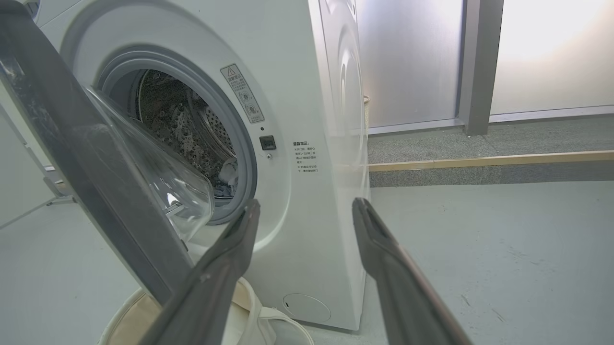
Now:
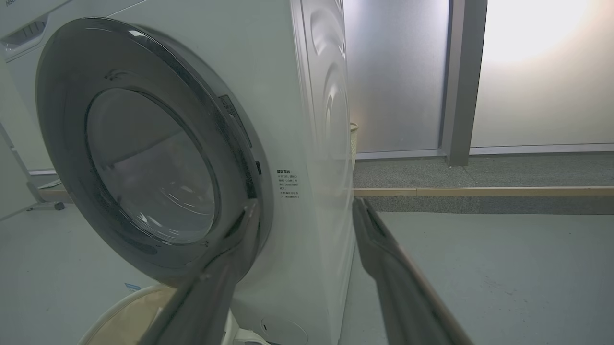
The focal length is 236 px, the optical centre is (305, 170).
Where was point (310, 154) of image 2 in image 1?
[327, 124]
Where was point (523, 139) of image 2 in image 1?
[546, 103]
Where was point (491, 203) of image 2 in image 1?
[514, 172]
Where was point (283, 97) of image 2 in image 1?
[295, 62]
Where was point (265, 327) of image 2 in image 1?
[287, 304]
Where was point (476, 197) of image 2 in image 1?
[497, 166]
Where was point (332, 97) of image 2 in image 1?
[345, 65]
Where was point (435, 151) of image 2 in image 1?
[452, 121]
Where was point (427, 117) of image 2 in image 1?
[443, 85]
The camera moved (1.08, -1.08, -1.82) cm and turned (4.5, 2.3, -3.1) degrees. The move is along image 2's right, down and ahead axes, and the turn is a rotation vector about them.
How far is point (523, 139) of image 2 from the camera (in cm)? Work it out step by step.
Same point in image 1: (546, 103)
Lens distortion: too large to triangulate
Depth by eye ≈ 96.8 cm
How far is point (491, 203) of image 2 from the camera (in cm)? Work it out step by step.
Same point in image 1: (514, 172)
Lens distortion: small
Corrected for the turn = (514, 172) rotated by (-4.5, -2.3, 3.1) degrees = (498, 201)
Shift in x = 498 − 491 = 7 px, too small to triangulate
Depth by eye ≈ 82.0 cm
